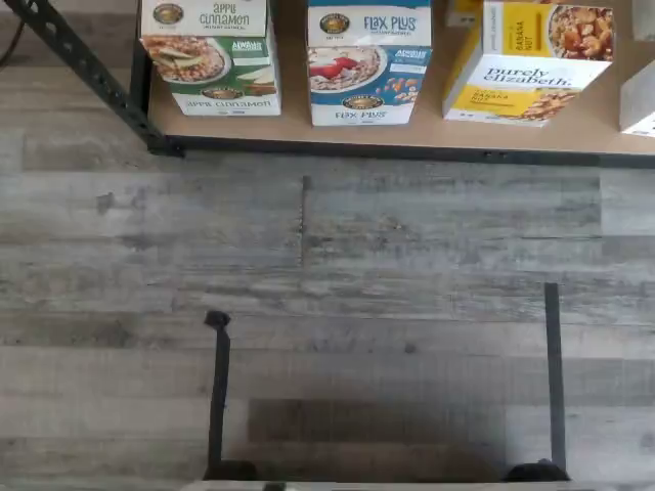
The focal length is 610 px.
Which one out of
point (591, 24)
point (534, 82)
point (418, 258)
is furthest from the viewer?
point (418, 258)

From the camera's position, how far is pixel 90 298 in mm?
863

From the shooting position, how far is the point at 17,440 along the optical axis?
842 mm

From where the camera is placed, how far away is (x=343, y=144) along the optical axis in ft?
2.674

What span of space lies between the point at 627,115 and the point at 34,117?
2.662 ft

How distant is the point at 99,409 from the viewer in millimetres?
847

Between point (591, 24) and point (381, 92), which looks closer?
point (591, 24)

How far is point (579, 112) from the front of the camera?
81.8 centimetres

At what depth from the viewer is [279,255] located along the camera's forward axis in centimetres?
86.7

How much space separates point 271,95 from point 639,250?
21.66 inches

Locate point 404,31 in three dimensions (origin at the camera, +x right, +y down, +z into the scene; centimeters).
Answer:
(6.7, -22.2, 61.0)

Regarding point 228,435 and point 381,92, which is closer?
point 381,92

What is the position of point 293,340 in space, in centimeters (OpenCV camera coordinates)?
(-6.0, 11.6, 85.5)

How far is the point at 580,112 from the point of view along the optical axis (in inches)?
32.22

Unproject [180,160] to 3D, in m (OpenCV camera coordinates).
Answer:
(-0.222, -0.138, 0.884)

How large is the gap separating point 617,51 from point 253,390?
670 mm

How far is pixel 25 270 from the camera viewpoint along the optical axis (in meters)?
0.867

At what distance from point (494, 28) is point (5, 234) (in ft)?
2.296

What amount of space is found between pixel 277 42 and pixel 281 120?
105 millimetres

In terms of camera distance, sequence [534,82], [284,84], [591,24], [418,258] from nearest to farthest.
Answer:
[591,24], [534,82], [284,84], [418,258]

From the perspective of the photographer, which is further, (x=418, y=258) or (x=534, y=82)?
(x=418, y=258)

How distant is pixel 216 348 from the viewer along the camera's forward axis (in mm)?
855

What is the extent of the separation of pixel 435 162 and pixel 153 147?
1.295ft
